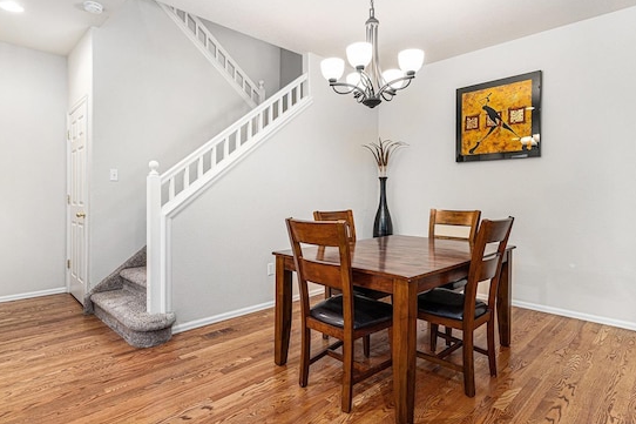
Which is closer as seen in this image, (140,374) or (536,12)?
(140,374)

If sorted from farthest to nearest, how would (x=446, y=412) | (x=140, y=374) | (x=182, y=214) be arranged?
1. (x=182, y=214)
2. (x=140, y=374)
3. (x=446, y=412)

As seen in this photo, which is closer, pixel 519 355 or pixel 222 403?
pixel 222 403

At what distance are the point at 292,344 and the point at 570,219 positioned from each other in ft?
8.77

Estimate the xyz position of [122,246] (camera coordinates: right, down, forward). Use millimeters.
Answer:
(-1854, 320, 3516)

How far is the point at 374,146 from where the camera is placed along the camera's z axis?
474 cm

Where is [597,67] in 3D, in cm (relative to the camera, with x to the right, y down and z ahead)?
(238, -123, 315)

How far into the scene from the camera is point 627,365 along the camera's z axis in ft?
7.74

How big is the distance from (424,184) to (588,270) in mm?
1765

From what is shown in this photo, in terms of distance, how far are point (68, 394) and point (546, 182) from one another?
3.95 metres

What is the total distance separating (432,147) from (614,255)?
1.97 m

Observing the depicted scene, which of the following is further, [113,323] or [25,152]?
[25,152]

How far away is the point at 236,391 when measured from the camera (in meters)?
2.04

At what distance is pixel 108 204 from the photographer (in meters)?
3.40

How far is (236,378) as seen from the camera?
2.19 m

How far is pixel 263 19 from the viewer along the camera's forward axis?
10.5ft

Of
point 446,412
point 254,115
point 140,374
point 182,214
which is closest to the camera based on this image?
point 446,412

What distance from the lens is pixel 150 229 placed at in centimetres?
277

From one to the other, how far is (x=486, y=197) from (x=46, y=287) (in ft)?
15.5

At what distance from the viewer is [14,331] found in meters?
2.90

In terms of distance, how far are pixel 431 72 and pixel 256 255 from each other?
286cm

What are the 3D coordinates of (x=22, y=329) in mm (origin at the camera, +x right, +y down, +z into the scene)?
(-2348, 931, 2955)

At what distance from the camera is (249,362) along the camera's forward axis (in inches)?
94.6
